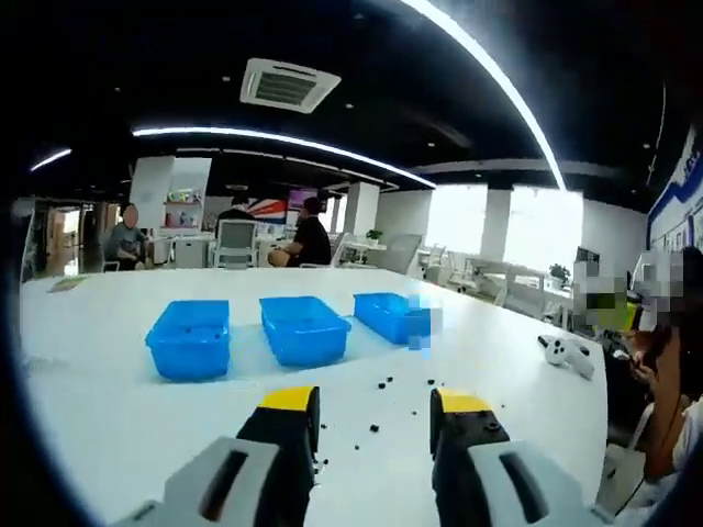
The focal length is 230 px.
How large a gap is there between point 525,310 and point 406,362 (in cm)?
192.4

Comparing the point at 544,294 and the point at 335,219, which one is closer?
the point at 544,294

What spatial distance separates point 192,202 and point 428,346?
13.068 feet

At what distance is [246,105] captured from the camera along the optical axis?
2.03 metres

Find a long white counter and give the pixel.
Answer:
[110, 405]

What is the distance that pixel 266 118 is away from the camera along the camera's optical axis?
2470mm

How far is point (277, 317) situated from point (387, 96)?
9.202ft

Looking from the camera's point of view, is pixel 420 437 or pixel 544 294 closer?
pixel 420 437

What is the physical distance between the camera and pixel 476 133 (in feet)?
8.29

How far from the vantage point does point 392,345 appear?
1.386 ft

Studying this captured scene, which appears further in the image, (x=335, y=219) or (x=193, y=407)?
(x=335, y=219)

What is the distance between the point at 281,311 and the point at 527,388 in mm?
477

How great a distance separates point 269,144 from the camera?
3582 mm

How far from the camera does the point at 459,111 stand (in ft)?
6.81

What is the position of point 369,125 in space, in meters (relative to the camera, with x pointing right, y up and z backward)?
(0.014, 2.388, -2.848)

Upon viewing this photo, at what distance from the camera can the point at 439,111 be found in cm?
218.7

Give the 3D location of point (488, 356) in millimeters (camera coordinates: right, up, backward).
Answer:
(239, -141, -405)

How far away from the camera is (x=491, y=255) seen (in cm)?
439.1
